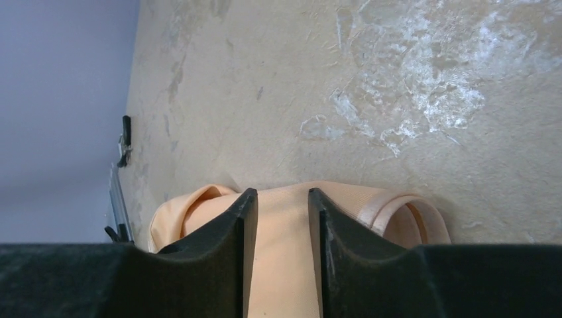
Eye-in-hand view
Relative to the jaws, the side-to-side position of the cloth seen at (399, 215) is 4 centimeters right.
